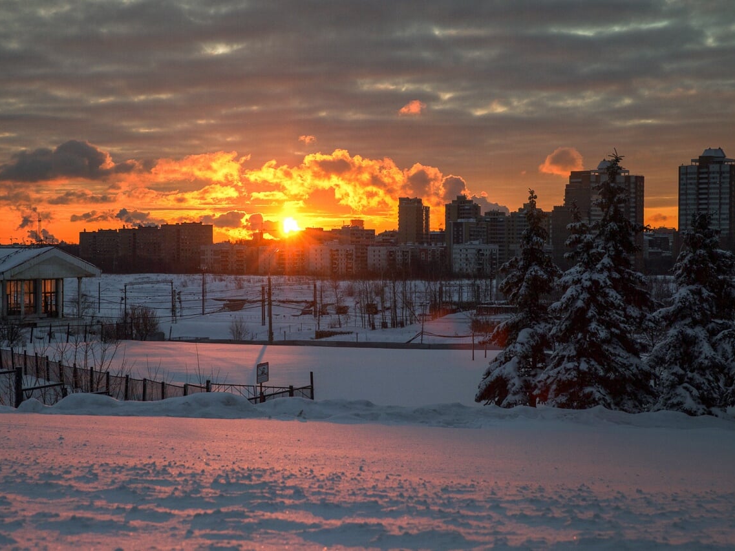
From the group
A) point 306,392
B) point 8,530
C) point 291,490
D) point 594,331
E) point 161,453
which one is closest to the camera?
point 8,530

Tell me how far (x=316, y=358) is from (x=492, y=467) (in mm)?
30893

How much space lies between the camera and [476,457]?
409 inches

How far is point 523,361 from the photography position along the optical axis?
20262mm

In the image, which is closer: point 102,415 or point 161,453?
point 161,453

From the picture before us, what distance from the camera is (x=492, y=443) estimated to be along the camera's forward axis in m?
11.8

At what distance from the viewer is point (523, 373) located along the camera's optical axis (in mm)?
20168

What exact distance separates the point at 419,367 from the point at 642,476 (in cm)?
2747

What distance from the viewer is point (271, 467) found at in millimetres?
8836

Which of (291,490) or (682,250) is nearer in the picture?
(291,490)

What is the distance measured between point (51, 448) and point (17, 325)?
30340 mm

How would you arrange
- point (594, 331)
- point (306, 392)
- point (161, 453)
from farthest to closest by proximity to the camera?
1. point (306, 392)
2. point (594, 331)
3. point (161, 453)

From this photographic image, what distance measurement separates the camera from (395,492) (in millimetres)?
7801

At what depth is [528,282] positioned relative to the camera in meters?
19.9

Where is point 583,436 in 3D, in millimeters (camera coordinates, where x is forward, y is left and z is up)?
(13311, -4486, -3346)

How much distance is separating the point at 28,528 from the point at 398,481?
14.1 feet

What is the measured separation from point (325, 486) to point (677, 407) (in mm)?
13991

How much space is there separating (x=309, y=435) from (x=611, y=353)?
1057 centimetres

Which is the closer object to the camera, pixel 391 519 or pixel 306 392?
pixel 391 519

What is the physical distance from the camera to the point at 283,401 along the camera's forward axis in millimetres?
14767

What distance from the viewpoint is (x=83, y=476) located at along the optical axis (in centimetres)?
797

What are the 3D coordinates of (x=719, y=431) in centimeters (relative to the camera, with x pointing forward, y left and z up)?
(1507, -825, -366)

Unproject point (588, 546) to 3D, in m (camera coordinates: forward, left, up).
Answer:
(6.28, -2.17, -2.66)
